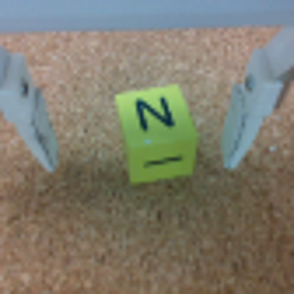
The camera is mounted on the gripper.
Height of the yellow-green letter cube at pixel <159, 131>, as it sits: 4 centimetres.
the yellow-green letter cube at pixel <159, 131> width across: 4 centimetres.
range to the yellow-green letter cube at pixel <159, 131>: 18 centimetres.
